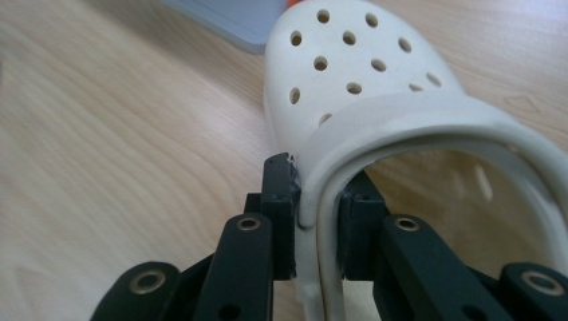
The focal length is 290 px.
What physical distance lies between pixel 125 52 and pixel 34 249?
0.176 metres

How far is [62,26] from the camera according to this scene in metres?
0.290

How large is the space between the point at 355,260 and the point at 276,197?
28mm

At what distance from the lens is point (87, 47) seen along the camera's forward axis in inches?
10.80

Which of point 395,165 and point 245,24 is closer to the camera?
point 395,165

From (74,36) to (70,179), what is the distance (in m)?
0.154

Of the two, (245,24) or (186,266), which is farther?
(245,24)

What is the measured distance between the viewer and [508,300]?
2.19 inches

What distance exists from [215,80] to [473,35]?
20.6 cm

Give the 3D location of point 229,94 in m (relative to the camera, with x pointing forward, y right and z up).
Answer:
(0.232, -0.043, 0.053)

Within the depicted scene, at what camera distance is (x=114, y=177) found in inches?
8.63

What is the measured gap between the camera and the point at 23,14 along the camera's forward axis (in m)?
0.306

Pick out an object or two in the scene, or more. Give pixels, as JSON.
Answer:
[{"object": "clog", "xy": [375, 100]}]

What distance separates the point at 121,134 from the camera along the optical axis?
0.232 meters

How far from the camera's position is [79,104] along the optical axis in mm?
250

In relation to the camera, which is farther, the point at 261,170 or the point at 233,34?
the point at 233,34

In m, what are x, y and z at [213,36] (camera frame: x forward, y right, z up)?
(0.257, -0.062, 0.110)

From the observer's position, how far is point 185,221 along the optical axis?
7.84 inches
